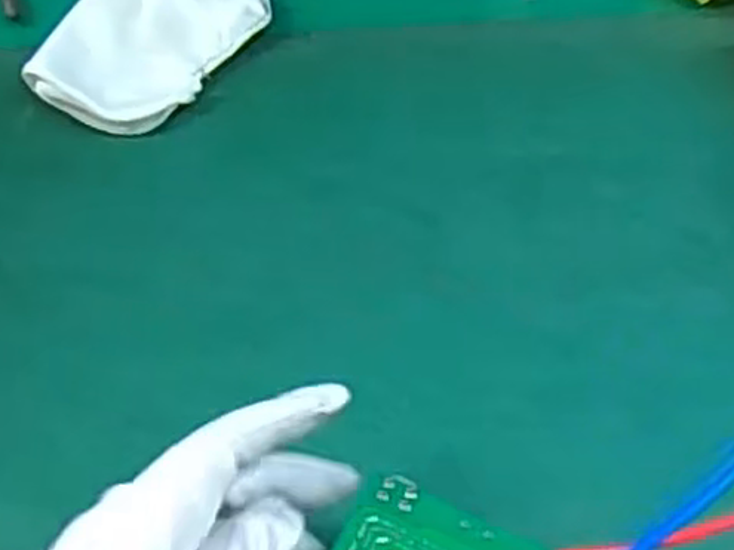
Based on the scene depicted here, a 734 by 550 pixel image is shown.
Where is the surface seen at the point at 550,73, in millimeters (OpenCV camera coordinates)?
(91, -101, 549)

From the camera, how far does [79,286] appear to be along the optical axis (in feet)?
1.53

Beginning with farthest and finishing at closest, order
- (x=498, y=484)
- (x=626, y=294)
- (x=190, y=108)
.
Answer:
(x=190, y=108) > (x=626, y=294) > (x=498, y=484)

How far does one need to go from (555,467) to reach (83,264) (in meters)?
0.22

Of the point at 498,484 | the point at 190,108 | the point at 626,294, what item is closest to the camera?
the point at 498,484

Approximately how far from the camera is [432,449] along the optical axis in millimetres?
428

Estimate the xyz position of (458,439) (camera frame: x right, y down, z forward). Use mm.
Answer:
(36, 66, 432)

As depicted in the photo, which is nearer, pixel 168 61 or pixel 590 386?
pixel 590 386

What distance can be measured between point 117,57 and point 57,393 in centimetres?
18.5

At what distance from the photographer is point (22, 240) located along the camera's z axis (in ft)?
1.57

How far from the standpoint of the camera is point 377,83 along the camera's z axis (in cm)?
54.1

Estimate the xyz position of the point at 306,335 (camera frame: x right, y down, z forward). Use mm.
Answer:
(-27, 26, 459)

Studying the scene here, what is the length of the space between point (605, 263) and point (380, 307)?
0.10 meters

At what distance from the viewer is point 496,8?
58.0 centimetres

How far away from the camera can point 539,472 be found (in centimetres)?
42.3

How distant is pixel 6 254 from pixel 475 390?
0.22 meters

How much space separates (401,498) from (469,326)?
4.92 inches

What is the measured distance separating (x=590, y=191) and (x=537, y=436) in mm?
132

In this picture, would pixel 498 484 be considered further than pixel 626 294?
No

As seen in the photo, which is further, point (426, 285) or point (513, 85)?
point (513, 85)

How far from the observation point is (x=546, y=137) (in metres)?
0.53

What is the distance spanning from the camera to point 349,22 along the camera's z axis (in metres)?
0.56

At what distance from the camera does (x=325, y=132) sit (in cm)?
52.1
